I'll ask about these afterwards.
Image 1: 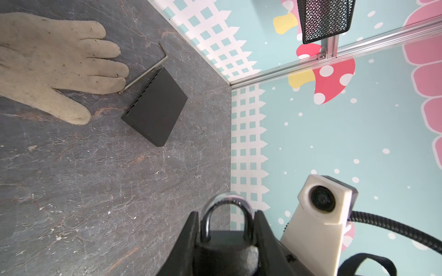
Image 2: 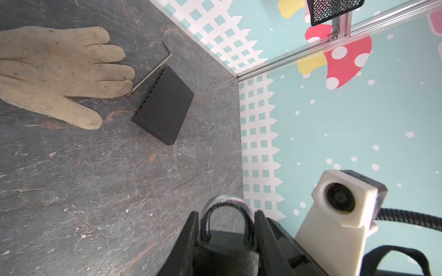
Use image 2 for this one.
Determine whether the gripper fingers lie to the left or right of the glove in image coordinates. Right
